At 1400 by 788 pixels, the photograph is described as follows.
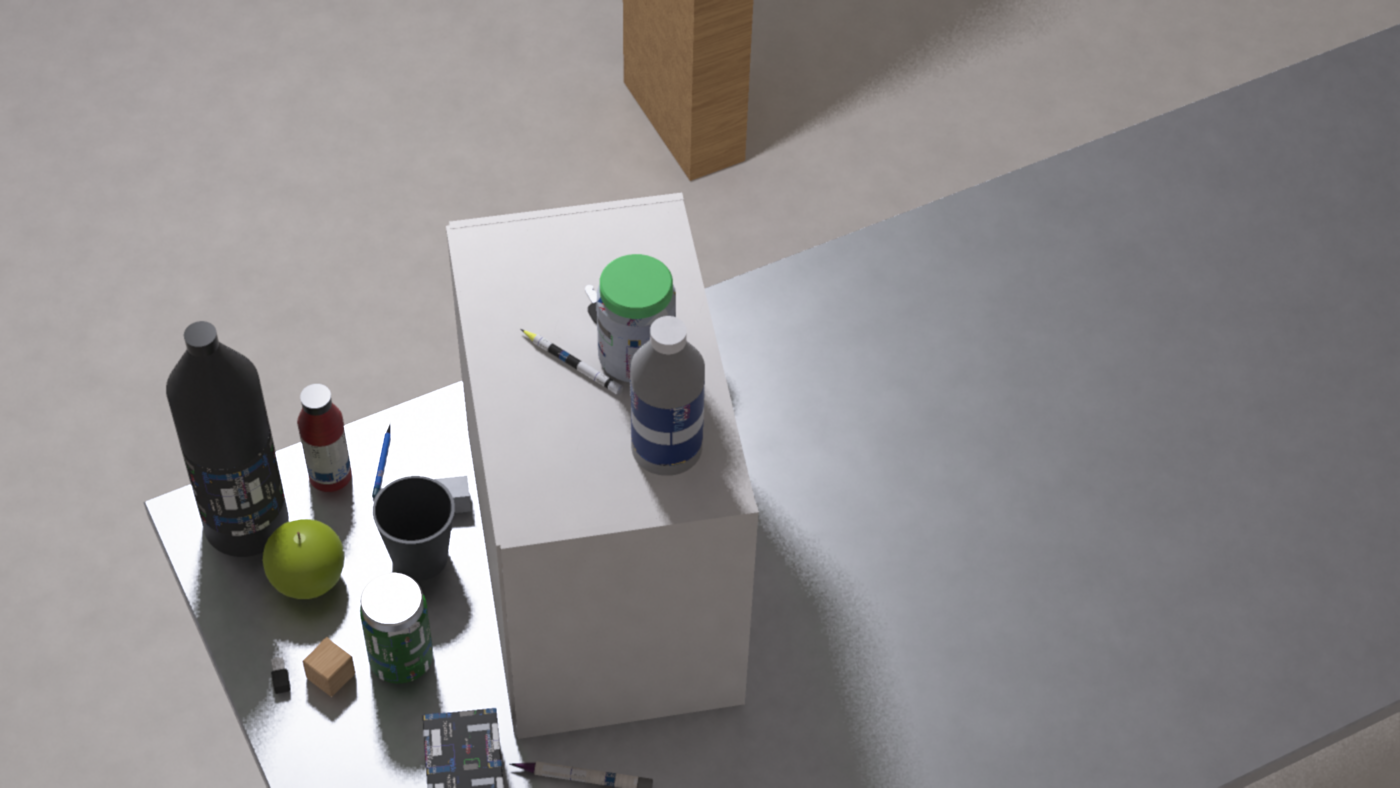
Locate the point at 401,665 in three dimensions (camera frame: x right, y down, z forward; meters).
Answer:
(-0.289, 0.262, 2.245)

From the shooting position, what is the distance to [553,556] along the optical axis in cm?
199.9

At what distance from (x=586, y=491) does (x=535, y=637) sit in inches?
6.67

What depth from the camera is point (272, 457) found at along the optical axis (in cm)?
228.7

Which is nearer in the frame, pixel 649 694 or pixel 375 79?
pixel 649 694

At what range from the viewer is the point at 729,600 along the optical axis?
83.10 inches

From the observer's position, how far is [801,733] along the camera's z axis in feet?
7.40

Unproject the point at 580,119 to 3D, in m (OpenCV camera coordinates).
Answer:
(-0.203, -0.466, 3.946)

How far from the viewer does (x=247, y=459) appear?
224.1 centimetres

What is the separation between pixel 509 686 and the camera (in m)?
2.17

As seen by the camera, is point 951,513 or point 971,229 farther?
point 971,229

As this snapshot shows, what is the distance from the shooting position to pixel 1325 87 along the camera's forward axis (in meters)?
2.79

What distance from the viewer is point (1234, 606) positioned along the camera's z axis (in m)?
2.35

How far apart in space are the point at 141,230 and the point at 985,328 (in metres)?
1.74

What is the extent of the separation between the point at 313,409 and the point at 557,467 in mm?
388

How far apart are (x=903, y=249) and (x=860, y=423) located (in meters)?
0.25

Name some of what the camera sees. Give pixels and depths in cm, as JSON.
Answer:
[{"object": "pen", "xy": [381, 462], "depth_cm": 242.7}, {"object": "bottle", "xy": [667, 400], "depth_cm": 193.6}]

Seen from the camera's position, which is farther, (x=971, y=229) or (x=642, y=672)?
(x=971, y=229)
